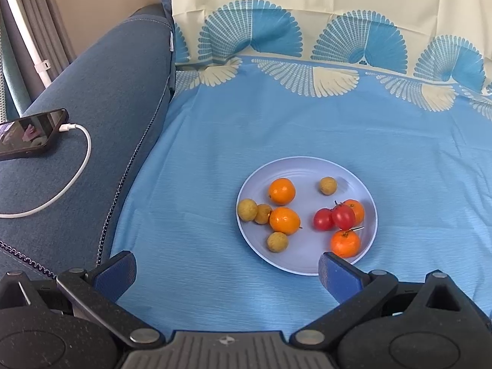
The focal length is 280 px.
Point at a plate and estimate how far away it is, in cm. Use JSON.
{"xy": [309, 243], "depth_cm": 35.6}
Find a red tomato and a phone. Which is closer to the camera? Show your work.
Red tomato: at (343, 216), depth ≈ 33.3 cm
Phone: at (28, 135), depth ≈ 28.6 cm
Depths: 28.6 < 33.3
Closer to the camera: phone
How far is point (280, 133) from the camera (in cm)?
50.5
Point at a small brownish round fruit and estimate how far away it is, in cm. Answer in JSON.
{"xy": [278, 241], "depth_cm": 34.4}
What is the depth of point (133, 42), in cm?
51.9
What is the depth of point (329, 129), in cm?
50.7
